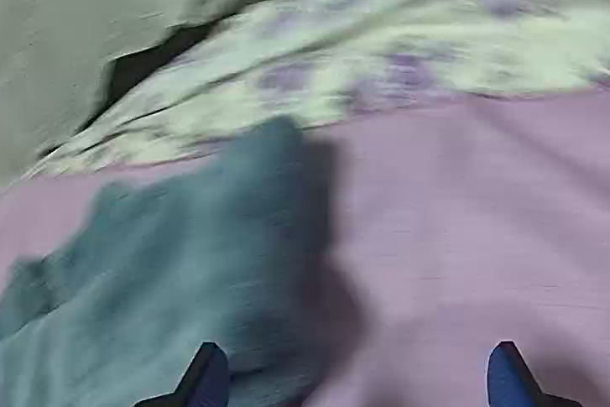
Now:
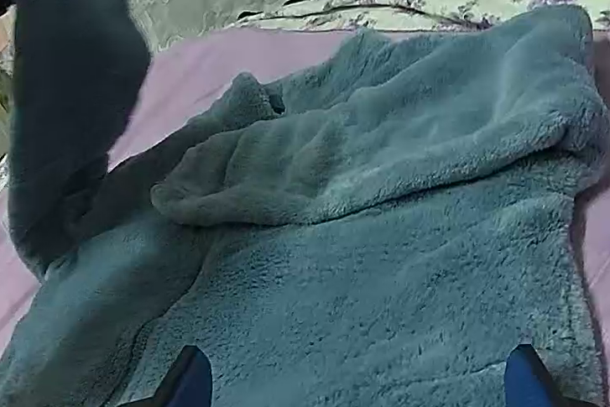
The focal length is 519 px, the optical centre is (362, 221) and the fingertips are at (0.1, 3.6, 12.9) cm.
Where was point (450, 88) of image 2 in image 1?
[157, 274]
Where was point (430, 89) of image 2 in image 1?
[139, 280]
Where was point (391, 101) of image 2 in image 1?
[108, 302]
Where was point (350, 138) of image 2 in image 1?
[80, 354]
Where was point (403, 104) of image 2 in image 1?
[118, 305]
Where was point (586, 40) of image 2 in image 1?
[285, 168]
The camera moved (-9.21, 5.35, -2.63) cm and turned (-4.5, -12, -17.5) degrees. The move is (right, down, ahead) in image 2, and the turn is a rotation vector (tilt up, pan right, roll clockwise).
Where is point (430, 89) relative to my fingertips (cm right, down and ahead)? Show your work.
Match in image 1: (139, 280)
Lens distortion: too large to triangulate
Depth ≈ 26.8 cm
Right of the camera ≈ 3.7 cm
Down from the camera ≈ -7.0 cm
Offset = (right, down, depth) − fingertips = (3.7, -7.0, 26.8) − (0.1, 3.6, 12.9) = (3.6, -10.6, 13.9) cm
Would closing now pinch that exact spot? no
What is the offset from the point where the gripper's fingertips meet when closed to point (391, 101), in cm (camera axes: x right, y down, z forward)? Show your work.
Match in image 1: (108, 302)
Lens distortion: too large to triangulate
Depth ≈ 27.5 cm
Right of the camera ≈ 1.6 cm
Down from the camera ≈ -6.5 cm
Offset = (right, down, depth) − fingertips = (1.6, -6.5, 27.5) − (0.1, 3.6, 12.9) = (1.5, -10.1, 14.6) cm
Would closing now pinch that exact spot? no
